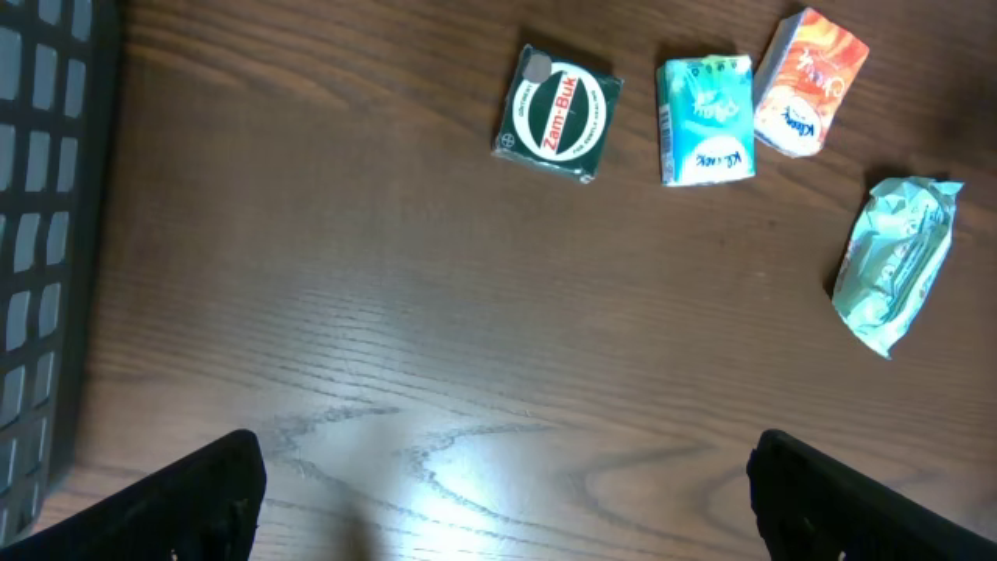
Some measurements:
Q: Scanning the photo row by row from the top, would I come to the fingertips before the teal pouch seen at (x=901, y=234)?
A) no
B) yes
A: A)
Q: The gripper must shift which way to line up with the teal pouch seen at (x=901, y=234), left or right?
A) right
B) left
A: A)
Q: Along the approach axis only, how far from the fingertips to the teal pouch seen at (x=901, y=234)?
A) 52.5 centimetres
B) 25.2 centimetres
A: B)
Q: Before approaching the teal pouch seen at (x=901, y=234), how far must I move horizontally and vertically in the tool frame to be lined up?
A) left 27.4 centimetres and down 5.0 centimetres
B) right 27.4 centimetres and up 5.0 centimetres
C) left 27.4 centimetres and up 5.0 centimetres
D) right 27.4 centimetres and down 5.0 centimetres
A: D)
